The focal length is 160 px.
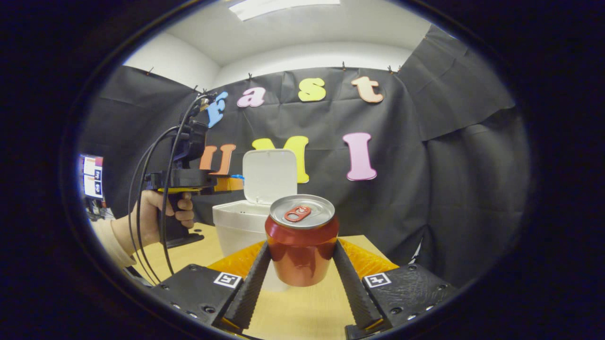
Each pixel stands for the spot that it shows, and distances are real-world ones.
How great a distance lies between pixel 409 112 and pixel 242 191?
1209mm

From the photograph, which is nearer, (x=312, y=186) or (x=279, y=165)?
(x=279, y=165)

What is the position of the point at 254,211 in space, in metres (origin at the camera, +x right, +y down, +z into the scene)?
(-0.164, 0.143, 0.470)

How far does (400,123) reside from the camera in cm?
74.2

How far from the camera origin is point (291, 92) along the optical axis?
92.3cm

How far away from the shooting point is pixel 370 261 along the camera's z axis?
8.9cm

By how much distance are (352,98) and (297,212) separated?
38.74 inches

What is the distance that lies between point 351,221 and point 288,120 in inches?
30.93

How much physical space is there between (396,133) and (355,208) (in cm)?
55.6

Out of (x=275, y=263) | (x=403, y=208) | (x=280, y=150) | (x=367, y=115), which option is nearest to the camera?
(x=275, y=263)

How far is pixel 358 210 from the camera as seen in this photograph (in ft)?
2.534

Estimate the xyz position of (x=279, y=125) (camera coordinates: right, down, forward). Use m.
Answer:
(-0.153, -0.342, 0.898)

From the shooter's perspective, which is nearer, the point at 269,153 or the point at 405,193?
the point at 269,153

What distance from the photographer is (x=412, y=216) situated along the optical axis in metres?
0.687

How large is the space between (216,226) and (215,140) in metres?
0.873

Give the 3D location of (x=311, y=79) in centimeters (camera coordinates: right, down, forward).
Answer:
(5.4, -79.3, 90.9)

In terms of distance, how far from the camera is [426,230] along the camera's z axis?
637mm

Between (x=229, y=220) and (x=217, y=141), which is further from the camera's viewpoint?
(x=217, y=141)

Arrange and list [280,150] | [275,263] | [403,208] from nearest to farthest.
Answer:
1. [275,263]
2. [280,150]
3. [403,208]

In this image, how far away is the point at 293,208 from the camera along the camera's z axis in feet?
0.414

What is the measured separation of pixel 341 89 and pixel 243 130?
0.739 m

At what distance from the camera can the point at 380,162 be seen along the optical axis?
761mm

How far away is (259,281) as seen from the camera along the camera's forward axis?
83 mm
